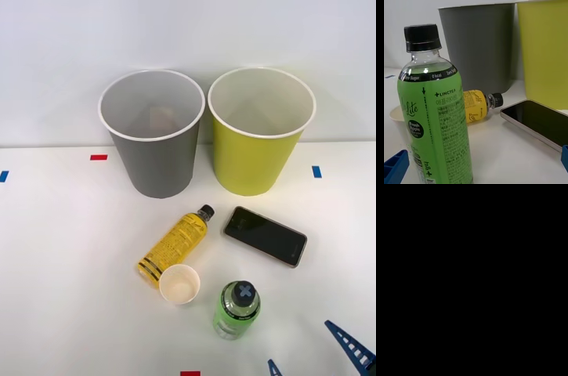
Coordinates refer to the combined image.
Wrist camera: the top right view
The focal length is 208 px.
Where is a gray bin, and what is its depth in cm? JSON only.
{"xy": [477, 46], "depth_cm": 49.1}
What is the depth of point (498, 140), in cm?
37.2
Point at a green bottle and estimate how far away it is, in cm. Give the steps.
Pixel: (438, 136)
Edge pixels: (405, 123), (465, 113)
Apparent size = sqrt((465 - 405)^2 + (123 - 113)^2) = 61 px
True size ≈ 5.9 cm
Distance from the camera = focal length * true size / apparent size = 208 * 5.9 / 61 = 20.1 cm
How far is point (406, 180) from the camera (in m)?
0.297
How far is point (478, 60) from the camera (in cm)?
51.1
